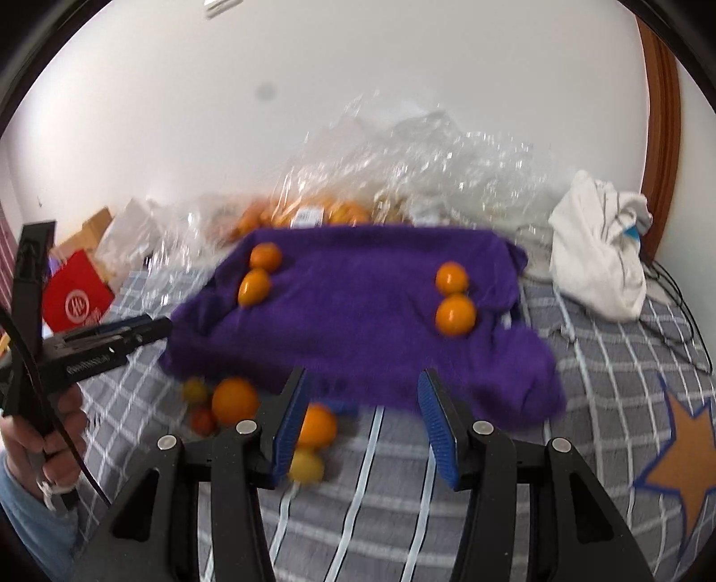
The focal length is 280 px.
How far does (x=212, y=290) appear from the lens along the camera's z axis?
0.286 metres

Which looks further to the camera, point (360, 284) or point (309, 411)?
point (360, 284)

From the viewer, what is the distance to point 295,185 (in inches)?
16.56

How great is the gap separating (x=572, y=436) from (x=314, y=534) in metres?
0.189

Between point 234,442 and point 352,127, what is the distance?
441 mm

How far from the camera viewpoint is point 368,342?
23.6 centimetres

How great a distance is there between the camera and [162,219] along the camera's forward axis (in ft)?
1.269

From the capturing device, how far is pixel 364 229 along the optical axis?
33.1 cm

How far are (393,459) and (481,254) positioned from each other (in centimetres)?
23.2

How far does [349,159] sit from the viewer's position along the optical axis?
39.7 centimetres

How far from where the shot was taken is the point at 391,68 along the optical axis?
31.3cm

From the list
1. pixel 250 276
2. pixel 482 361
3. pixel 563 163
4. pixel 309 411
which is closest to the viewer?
pixel 309 411

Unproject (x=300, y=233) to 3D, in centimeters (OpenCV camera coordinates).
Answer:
(-8.5, -9.4, 35.2)

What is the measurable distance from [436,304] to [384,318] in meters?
0.051

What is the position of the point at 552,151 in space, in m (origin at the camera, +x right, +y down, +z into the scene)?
(0.317, -0.257, 0.330)

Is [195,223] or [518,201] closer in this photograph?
[518,201]

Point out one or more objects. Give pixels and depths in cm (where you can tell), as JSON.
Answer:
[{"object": "yellow fruit", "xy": [307, 466], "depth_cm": 14.9}, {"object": "purple towel", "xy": [358, 314], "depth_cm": 26.3}, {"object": "white cloth bag", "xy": [600, 255]}, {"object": "red box", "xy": [76, 300]}, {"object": "grey checked bedspread", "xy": [582, 403], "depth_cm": 15.3}]

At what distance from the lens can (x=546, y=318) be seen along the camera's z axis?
8.98 inches
